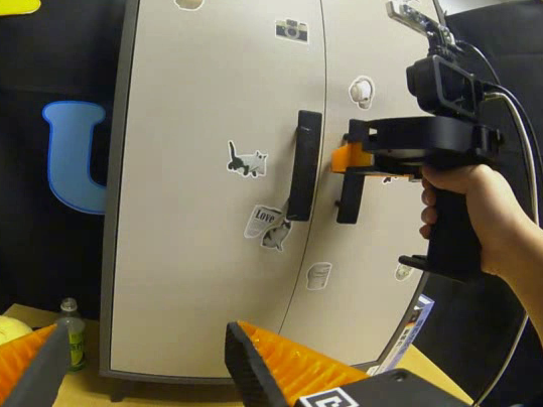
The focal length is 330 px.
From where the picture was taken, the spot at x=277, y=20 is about 14.7 in away.
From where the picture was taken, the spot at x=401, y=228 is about 19.4 in away.
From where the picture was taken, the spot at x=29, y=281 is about 27.0 in away.
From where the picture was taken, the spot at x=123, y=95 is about 13.2 in away.
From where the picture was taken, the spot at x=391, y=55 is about 17.1 in away.
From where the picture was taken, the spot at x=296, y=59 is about 15.4 in away.
